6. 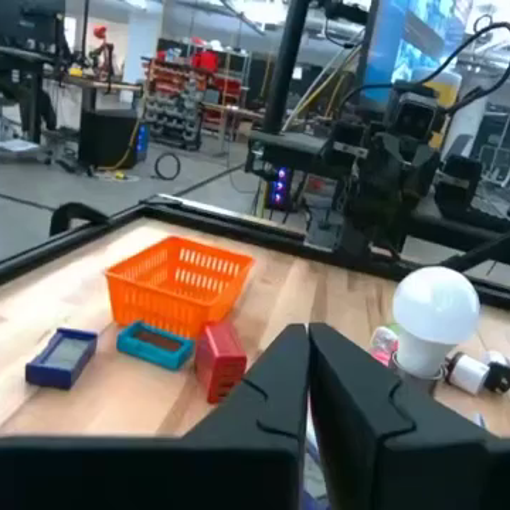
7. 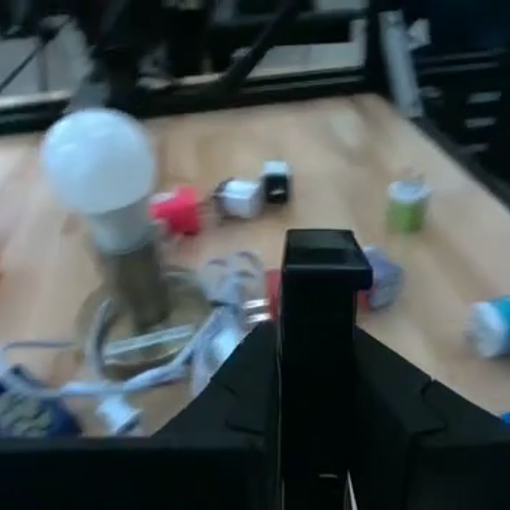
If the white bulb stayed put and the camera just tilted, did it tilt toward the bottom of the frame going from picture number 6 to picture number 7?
Yes
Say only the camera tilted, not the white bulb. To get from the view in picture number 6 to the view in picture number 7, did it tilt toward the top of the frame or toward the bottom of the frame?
Toward the bottom of the frame
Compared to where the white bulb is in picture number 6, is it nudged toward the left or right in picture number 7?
Left
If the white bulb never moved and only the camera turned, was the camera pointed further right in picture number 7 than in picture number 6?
Yes
